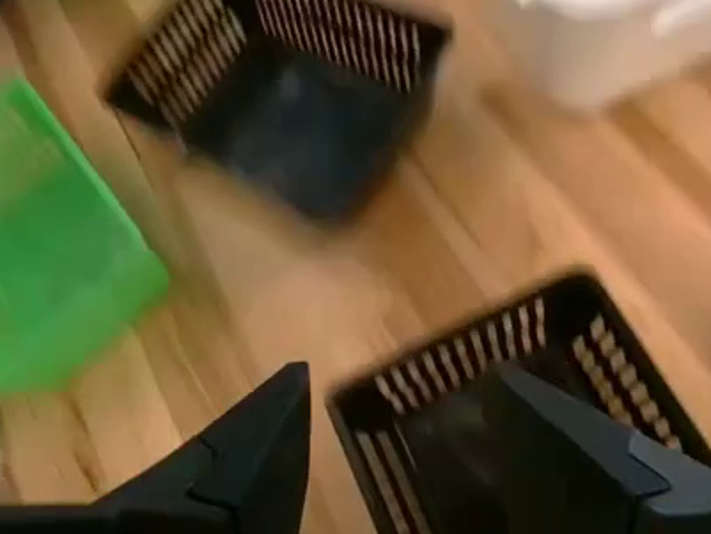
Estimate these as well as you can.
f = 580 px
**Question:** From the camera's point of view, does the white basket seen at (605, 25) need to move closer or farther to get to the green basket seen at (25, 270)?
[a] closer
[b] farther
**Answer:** b

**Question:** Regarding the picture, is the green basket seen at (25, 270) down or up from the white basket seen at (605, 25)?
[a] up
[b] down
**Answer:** b

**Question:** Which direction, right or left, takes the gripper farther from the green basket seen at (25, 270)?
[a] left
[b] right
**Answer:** b

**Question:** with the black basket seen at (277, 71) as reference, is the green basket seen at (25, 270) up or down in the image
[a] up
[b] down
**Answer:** b

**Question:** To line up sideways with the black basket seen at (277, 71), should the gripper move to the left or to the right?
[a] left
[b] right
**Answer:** a

